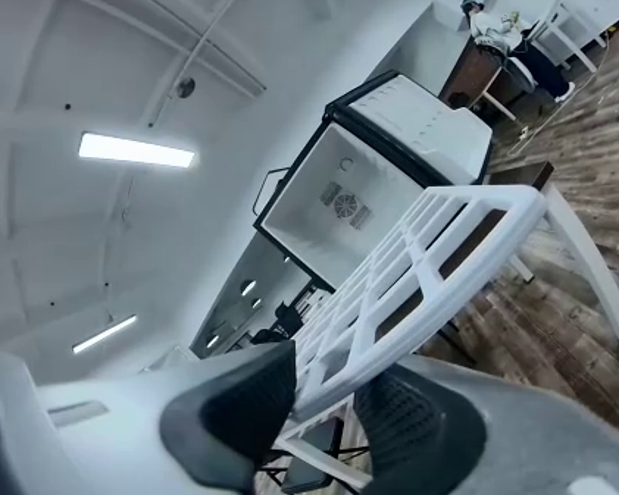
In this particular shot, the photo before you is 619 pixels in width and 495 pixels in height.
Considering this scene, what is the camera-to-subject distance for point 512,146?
2059 millimetres

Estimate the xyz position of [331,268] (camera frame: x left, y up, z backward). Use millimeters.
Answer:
(-71, -67, -718)

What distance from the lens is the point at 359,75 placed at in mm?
2500

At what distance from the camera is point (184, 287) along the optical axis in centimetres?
403.8

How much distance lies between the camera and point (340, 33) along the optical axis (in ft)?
7.75

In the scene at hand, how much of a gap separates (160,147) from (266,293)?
330.8cm

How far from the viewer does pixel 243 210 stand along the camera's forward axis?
3363mm

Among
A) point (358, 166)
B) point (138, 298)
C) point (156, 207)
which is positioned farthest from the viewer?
point (138, 298)

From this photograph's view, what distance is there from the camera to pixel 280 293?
436.2 centimetres

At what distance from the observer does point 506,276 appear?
1129 millimetres

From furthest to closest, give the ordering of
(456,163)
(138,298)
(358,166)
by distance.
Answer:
(138,298) → (358,166) → (456,163)

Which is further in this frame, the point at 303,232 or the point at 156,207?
the point at 156,207

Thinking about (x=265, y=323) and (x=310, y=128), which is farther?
(x=265, y=323)

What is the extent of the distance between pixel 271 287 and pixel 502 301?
3876 millimetres

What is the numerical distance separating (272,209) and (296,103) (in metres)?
2.87

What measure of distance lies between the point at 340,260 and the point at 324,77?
301.7 centimetres

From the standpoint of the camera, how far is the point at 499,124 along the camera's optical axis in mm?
2758

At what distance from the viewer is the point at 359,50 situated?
7.852 ft

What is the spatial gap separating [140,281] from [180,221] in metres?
1.39

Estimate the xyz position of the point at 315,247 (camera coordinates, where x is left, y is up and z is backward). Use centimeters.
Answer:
(-2.0, 0.0, -77.1)

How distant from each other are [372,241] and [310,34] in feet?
11.43

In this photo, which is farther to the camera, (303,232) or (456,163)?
(303,232)

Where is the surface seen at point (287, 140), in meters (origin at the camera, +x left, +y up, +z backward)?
(0.327, 1.519, -2.956)
